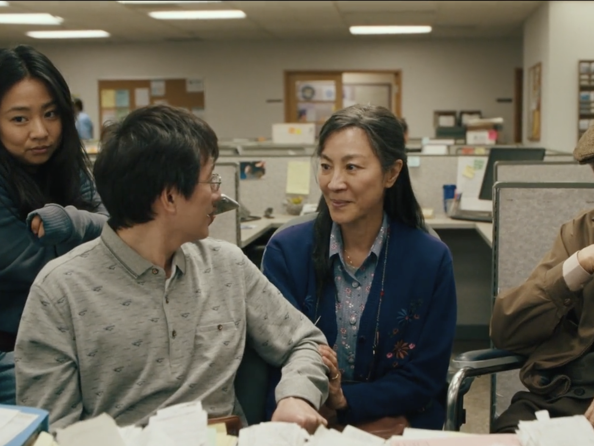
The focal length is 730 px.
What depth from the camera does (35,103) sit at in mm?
1547

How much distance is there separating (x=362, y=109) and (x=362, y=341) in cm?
52

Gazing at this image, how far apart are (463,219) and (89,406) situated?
2.67 m

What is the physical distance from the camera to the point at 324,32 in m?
9.67

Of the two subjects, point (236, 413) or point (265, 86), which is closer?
point (236, 413)

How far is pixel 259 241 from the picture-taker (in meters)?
3.89

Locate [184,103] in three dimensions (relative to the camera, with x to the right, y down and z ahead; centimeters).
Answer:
(-170, -181, 1106)

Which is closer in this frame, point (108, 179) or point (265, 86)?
point (108, 179)

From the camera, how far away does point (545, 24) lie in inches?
302

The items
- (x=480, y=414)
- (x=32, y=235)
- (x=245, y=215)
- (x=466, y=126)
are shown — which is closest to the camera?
(x=32, y=235)

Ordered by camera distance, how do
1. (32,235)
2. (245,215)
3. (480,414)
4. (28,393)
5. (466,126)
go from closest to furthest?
1. (28,393)
2. (32,235)
3. (480,414)
4. (245,215)
5. (466,126)

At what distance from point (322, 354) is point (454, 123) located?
30.4 feet

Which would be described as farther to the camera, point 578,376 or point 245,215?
point 245,215

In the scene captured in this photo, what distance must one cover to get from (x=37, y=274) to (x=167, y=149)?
0.40 metres

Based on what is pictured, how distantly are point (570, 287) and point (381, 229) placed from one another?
1.41 feet

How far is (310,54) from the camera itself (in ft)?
34.8

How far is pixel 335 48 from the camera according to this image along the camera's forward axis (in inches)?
414

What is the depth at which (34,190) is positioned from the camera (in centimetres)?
157

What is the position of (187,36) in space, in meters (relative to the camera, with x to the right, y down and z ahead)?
(-1.49, -2.54, 9.97)

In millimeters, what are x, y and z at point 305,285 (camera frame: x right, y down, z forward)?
(20, 140, 1625)

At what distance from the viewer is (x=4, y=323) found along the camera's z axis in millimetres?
1471

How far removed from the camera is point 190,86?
10907 millimetres

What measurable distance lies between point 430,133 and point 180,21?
3983 mm
